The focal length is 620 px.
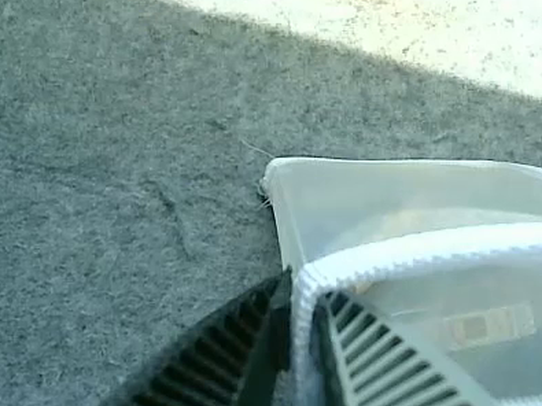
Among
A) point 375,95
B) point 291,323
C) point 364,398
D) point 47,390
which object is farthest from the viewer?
point 375,95

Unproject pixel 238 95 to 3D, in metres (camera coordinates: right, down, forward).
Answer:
(-0.017, -0.055, 0.318)

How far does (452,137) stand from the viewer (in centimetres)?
31.1

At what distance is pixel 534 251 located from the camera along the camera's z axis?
113mm

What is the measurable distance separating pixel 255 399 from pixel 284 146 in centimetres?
21.3

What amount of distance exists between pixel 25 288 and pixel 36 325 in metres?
0.018

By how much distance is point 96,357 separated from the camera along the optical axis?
289 millimetres

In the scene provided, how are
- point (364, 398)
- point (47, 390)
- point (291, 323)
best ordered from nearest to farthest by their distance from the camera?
1. point (364, 398)
2. point (291, 323)
3. point (47, 390)

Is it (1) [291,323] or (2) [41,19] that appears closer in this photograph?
(1) [291,323]

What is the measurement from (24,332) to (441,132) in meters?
0.221

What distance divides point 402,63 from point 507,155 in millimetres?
72

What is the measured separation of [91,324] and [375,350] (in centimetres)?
21.7

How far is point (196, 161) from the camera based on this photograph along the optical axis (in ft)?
1.016

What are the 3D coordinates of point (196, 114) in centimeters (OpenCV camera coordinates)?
(-3.7, -4.5, 31.6)

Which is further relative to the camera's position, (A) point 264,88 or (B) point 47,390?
(A) point 264,88

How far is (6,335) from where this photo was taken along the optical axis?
0.958 feet

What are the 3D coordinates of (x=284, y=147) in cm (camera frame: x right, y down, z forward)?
(0.7, -2.8, 31.1)

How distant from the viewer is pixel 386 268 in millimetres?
114

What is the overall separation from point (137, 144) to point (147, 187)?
0.022 meters

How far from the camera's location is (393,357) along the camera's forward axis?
0.324 feet

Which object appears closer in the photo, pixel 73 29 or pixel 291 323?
pixel 291 323

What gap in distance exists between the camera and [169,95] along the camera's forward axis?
0.318 metres

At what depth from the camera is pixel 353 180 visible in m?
0.298
